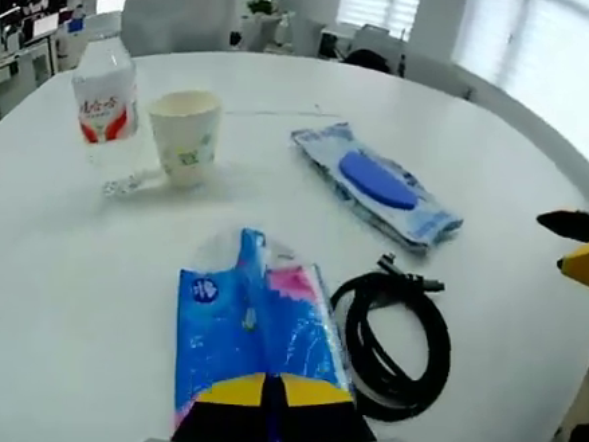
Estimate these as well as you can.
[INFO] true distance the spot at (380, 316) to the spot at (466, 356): 0.100 m
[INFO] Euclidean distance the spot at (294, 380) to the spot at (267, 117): 0.578 m
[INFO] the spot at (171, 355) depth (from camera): 0.196 m
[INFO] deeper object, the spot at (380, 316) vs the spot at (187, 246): The spot at (187, 246)
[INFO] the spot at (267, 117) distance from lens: 0.593 m
